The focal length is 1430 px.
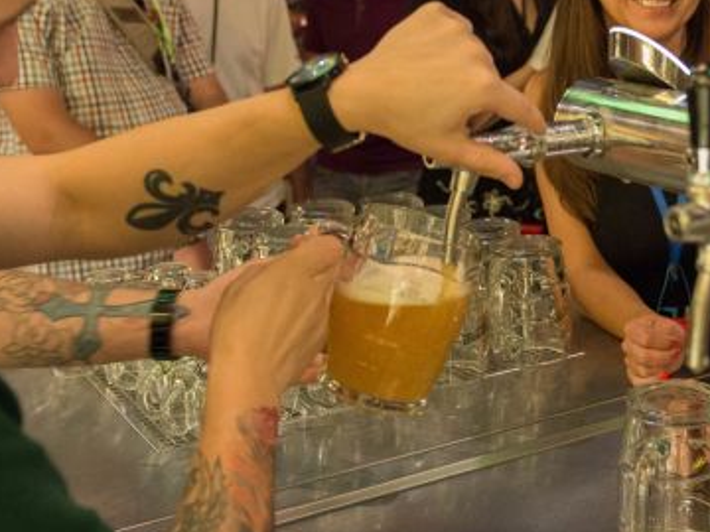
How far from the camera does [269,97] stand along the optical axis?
4.84ft

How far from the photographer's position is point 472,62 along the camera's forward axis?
137 cm

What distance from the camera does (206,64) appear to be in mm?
3710

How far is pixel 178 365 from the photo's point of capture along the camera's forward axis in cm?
168

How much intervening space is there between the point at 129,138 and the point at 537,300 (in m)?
0.58

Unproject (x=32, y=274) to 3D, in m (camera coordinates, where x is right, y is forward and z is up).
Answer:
(-0.35, 1.65, -0.01)

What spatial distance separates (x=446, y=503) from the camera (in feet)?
4.71

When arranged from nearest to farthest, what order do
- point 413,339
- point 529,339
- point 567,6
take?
1. point 413,339
2. point 529,339
3. point 567,6

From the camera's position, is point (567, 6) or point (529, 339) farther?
point (567, 6)

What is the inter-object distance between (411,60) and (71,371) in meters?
0.70

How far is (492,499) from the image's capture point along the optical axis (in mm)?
1436

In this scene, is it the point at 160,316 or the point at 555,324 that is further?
the point at 555,324

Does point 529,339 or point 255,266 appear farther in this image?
point 529,339

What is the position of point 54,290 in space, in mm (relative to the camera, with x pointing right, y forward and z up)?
(-317, 1600, -24)

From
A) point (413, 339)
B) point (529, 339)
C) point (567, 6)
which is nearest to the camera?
point (413, 339)

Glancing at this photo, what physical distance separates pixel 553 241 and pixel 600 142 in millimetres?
677

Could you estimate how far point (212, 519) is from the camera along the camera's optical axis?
105cm

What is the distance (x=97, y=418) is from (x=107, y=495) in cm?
23

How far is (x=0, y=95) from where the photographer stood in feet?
10.2

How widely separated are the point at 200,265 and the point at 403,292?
109cm

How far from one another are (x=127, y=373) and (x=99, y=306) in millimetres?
240

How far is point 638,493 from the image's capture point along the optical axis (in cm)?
126

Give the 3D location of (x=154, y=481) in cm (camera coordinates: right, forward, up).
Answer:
(-20, 151, -22)
